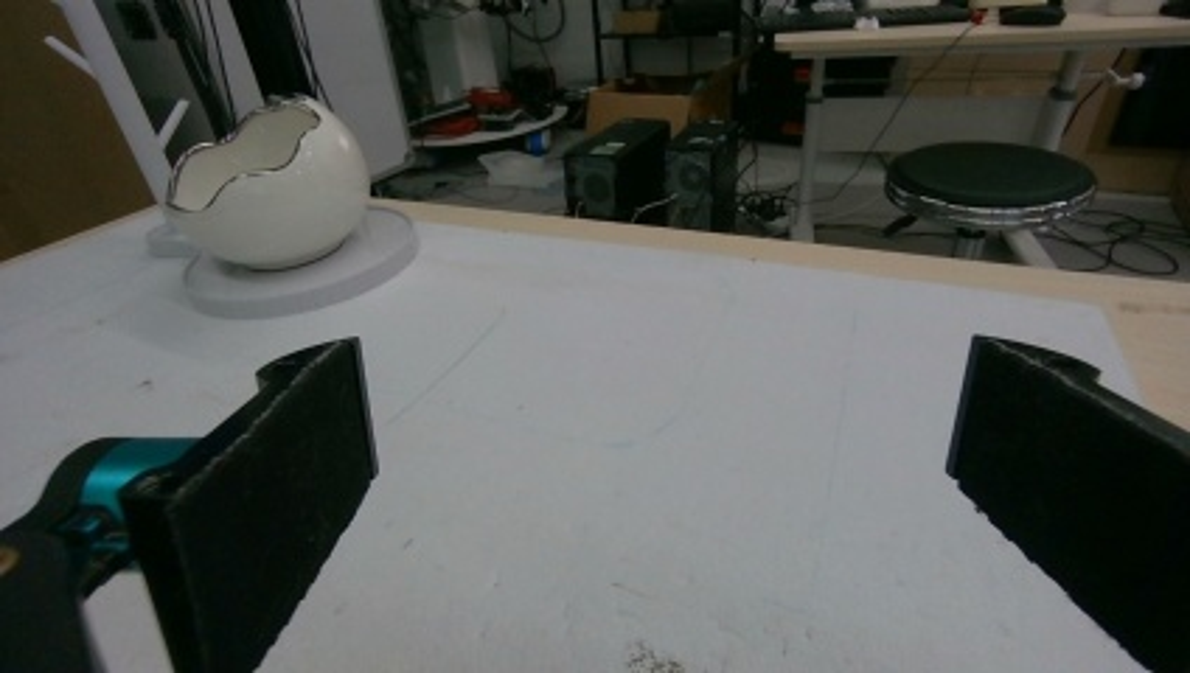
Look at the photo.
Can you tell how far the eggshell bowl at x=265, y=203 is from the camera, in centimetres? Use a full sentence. The eggshell bowl at x=265, y=203 sits 38 cm from the camera.
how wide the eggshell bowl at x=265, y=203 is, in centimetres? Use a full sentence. The eggshell bowl at x=265, y=203 has a width of 12 cm.
